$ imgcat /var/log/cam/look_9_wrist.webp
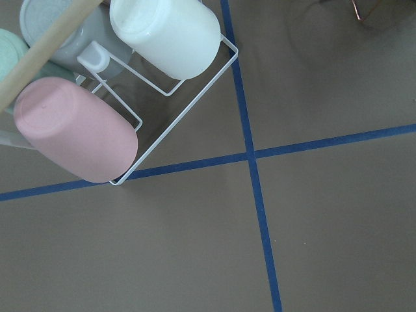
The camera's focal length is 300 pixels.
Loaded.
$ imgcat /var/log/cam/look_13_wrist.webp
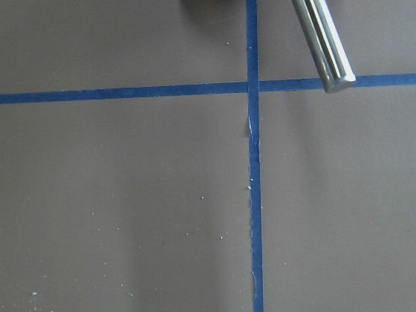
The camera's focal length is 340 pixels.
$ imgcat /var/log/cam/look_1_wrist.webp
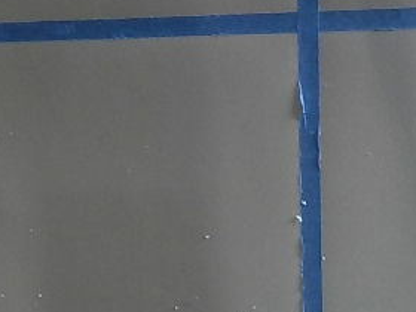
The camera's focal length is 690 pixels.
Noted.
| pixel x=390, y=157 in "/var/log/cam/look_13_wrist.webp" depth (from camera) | 30.9 centimetres. |
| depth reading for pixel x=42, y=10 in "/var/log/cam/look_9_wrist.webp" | 24.2 centimetres. |
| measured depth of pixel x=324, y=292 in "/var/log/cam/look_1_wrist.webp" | 34.0 centimetres. |
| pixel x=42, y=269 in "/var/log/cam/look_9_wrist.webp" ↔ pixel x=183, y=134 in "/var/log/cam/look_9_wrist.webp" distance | 24.9 centimetres. |
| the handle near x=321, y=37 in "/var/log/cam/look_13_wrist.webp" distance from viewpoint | 20.9 centimetres. |
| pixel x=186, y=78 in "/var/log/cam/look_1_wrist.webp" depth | 33.8 centimetres. |
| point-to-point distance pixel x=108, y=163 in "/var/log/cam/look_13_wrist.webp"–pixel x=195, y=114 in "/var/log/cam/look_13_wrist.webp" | 10.0 centimetres. |
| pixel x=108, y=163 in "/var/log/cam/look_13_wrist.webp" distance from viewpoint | 34.4 centimetres. |
